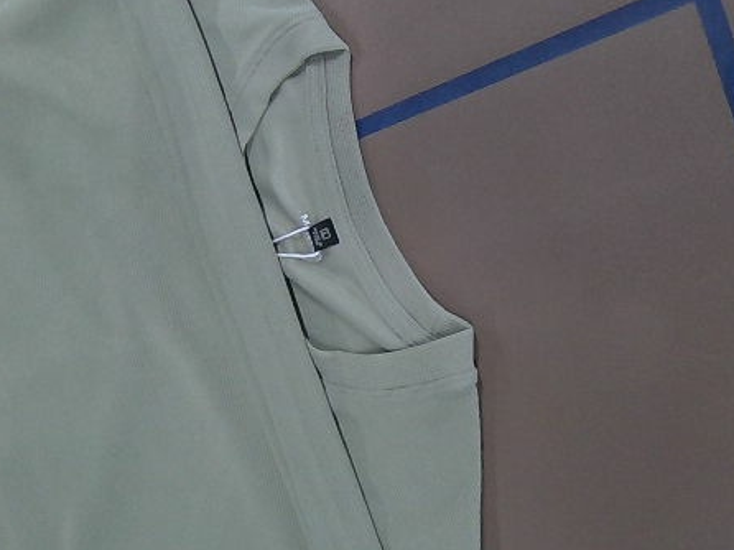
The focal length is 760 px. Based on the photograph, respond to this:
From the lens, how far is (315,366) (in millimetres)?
401

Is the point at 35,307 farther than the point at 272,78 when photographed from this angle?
Yes

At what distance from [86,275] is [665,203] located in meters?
0.34

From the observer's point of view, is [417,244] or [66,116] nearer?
[417,244]

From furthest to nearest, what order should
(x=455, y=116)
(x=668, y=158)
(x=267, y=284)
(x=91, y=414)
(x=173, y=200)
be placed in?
1. (x=91, y=414)
2. (x=173, y=200)
3. (x=267, y=284)
4. (x=455, y=116)
5. (x=668, y=158)

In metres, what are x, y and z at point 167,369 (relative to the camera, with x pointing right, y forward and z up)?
(-0.113, 0.446, -0.053)

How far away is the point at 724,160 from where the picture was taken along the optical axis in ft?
1.02

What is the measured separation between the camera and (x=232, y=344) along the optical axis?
16.70 inches

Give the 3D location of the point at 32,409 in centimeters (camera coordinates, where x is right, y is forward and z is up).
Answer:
(-21.0, 50.2, -8.4)

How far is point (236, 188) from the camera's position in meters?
0.42

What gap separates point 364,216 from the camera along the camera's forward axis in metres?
0.39

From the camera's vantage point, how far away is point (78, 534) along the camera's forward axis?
0.49 m

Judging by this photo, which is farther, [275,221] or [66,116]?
[66,116]

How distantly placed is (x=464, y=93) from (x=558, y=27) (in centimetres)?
5.3

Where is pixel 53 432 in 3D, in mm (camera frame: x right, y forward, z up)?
(-193, 494, -97)

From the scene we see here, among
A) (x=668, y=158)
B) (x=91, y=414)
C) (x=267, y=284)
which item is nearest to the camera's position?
(x=668, y=158)

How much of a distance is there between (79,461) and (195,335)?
0.12 m

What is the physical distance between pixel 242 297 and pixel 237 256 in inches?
0.89

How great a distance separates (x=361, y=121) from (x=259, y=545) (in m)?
0.23

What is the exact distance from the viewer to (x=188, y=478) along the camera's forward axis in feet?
1.45

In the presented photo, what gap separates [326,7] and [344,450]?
23.0cm

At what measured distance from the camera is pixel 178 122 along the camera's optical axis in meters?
0.44

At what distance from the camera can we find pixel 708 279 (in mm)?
315
